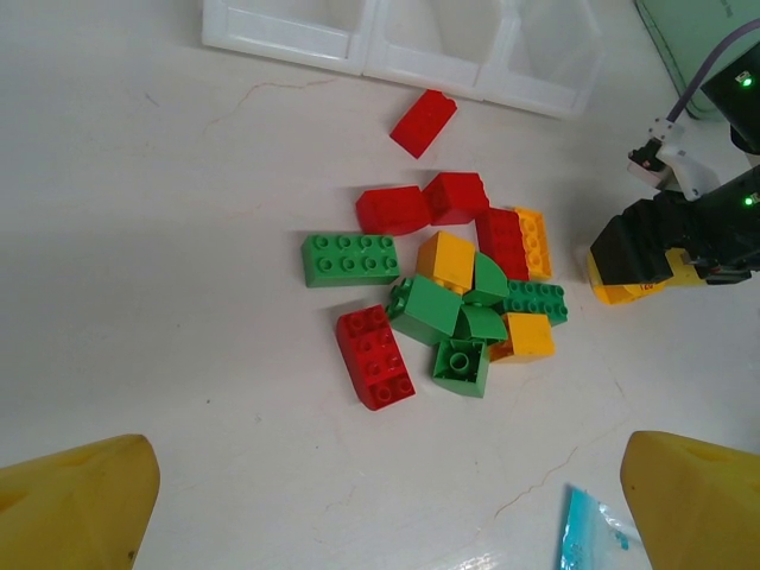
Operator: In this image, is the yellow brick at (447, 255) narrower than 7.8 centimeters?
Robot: Yes.
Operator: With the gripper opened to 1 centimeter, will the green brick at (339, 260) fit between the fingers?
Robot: No.
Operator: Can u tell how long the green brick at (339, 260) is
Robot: 6 centimeters.
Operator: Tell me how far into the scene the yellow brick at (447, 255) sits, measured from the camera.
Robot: 33 centimeters.
